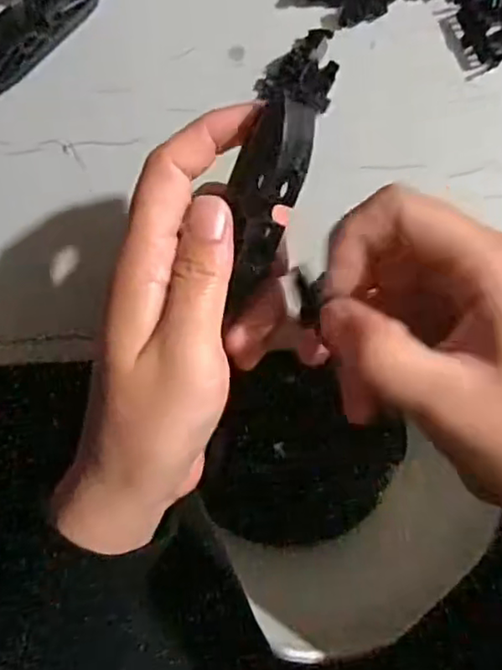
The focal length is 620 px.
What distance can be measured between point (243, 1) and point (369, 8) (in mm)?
57

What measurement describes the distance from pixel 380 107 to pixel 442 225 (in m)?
0.117

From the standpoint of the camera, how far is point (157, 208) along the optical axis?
0.665 feet

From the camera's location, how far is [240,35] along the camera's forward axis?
0.919 ft

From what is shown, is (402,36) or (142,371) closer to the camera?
(142,371)

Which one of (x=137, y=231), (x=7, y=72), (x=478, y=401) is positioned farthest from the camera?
(x=7, y=72)

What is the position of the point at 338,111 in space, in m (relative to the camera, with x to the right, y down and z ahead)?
(0.039, -0.100, 0.275)

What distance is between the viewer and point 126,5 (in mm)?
275

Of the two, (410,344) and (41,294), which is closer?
(410,344)

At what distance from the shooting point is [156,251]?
201 millimetres

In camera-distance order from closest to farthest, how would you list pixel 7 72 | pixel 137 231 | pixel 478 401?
pixel 478 401 < pixel 137 231 < pixel 7 72

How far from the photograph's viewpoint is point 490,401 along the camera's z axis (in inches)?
7.00

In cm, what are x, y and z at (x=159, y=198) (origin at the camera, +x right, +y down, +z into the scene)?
(-3.0, -4.5, 20.3)

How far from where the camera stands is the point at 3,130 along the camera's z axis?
270 millimetres

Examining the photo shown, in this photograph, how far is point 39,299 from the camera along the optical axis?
274mm

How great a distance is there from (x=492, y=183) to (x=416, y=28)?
7.9cm

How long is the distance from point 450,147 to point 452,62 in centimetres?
3.9

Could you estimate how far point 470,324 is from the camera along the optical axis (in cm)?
18.7

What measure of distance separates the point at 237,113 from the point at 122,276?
68mm

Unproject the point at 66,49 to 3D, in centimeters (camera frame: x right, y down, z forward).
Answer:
(-8.1, -12.5, 26.9)

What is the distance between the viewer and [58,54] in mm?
269
